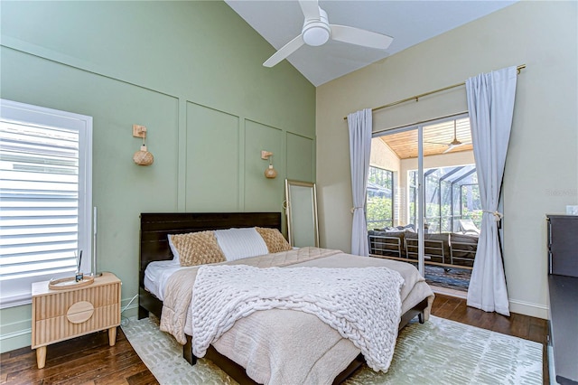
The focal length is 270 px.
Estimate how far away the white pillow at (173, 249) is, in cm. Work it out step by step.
Edges: (172, 234), (176, 263)
True span ~ 31.3 cm
Apparent span = sqrt((176 - 172)**2 + (263 - 234)**2) = 29 px
Distance = focal length * true span / apparent span = 270 * 31.3 / 29 = 291.4 cm
